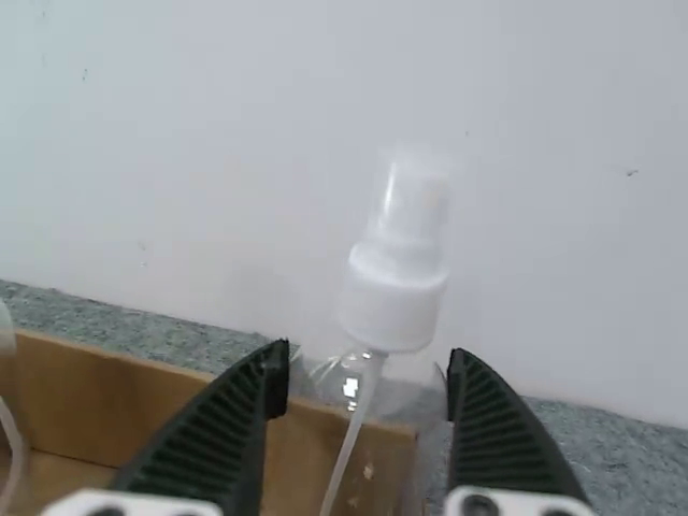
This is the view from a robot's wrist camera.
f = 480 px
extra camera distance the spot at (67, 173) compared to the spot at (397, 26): 4.9 centimeters
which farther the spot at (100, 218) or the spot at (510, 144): the spot at (100, 218)
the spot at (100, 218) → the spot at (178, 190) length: 5.1 centimeters
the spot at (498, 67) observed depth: 20.9 centimeters
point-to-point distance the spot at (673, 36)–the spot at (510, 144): 7.4 centimeters
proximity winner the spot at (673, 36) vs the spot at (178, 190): the spot at (673, 36)
